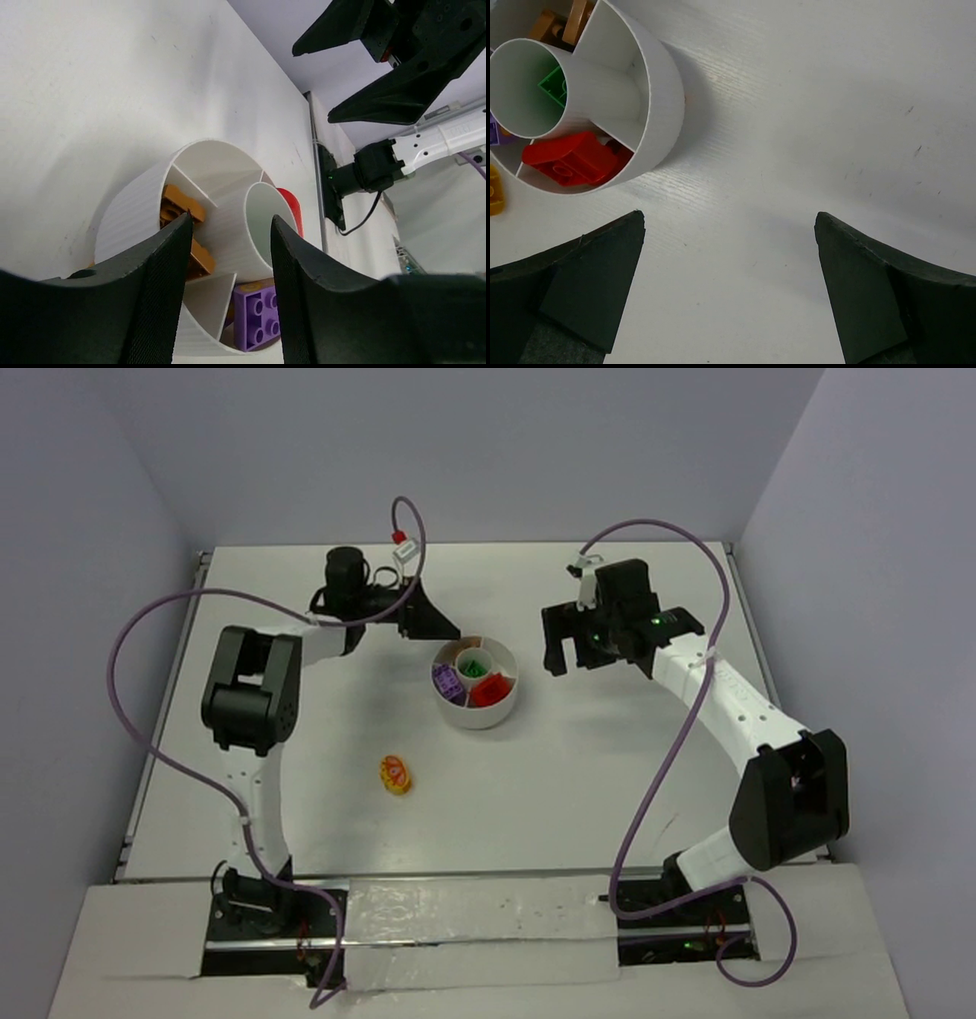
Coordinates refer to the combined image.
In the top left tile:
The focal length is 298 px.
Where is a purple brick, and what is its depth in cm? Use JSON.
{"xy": [259, 312], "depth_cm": 17.3}
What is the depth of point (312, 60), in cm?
72.0
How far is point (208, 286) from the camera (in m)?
0.185
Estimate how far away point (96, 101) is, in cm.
26.5
